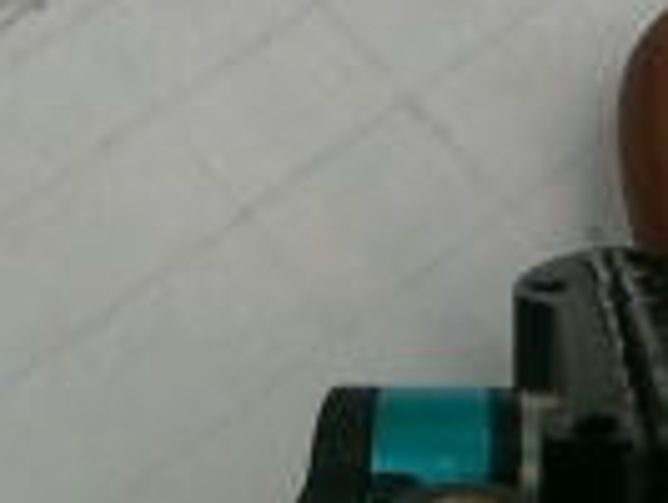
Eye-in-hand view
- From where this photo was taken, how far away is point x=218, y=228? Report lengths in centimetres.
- 12.7 cm
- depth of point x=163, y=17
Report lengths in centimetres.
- 14.4 cm
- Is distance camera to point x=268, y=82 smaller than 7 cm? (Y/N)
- N
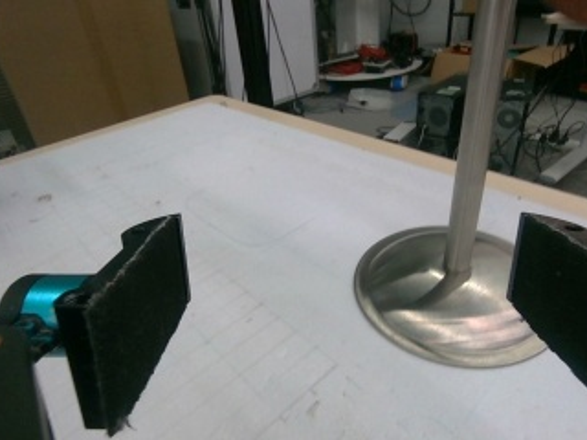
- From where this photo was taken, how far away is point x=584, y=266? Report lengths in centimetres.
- 7.1 cm
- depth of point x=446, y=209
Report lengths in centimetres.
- 37.7 cm
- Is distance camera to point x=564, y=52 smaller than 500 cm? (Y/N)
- Y
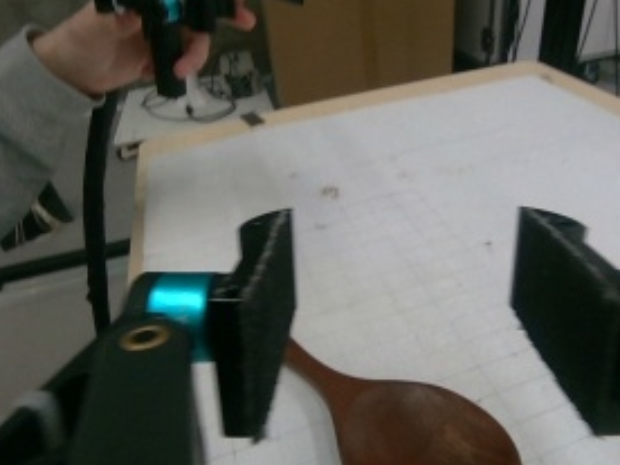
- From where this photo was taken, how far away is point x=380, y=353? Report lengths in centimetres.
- 29.4 cm
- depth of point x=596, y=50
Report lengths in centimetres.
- 221.2 cm
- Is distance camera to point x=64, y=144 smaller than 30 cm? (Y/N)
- N
